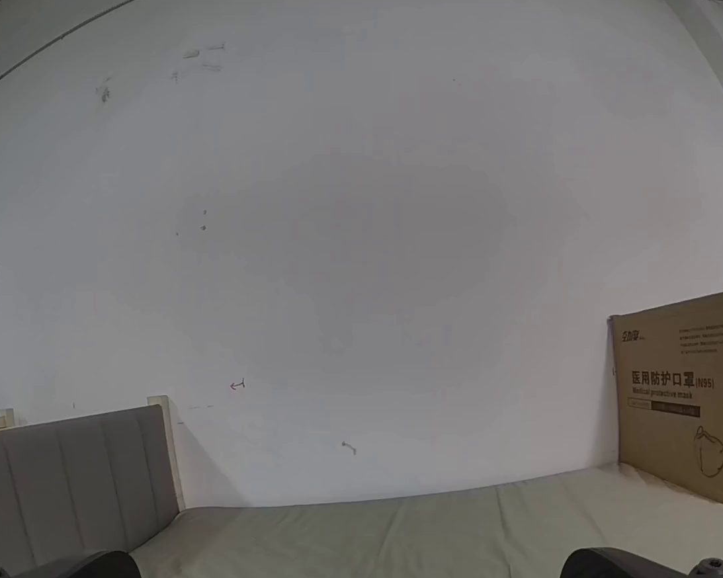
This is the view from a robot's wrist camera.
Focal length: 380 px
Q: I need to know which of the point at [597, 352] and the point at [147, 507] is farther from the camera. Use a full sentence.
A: Comparing the point at [147, 507] and the point at [597, 352], the more distant object is the point at [597, 352].
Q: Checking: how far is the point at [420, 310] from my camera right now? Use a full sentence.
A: In this image, the depth of the point at [420, 310] is roughly 1.116 m.
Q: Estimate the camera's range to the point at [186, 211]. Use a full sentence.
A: As far as I can tell, the point at [186, 211] is 1.215 m from the camera.
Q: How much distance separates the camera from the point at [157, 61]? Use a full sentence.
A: The range from the camera to the point at [157, 61] is 1.401 m.
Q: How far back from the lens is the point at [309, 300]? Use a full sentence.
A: The distance between the lens and the point at [309, 300] is 1.132 m.
